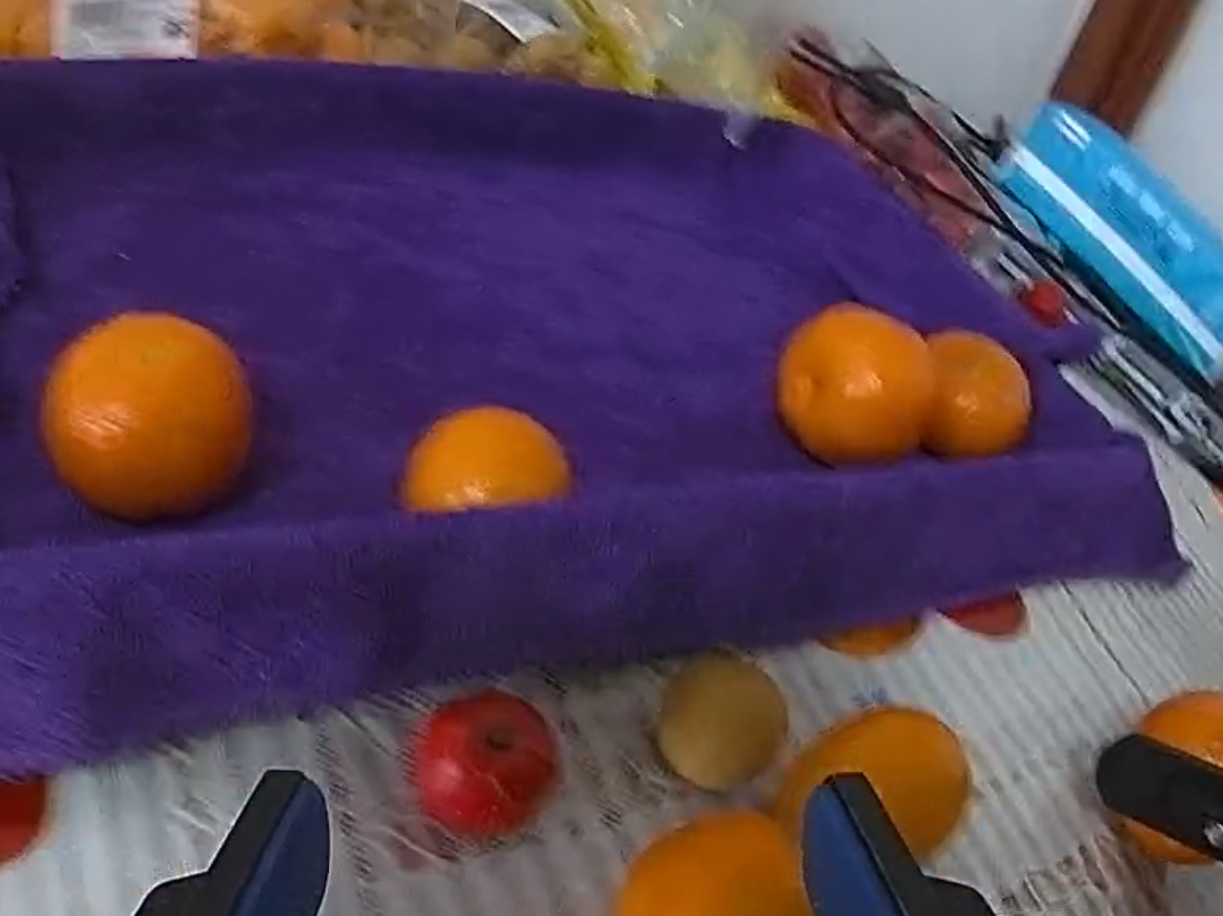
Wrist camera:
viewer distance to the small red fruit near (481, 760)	0.152 meters
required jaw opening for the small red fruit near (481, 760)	0.024 meters
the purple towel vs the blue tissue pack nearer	The purple towel
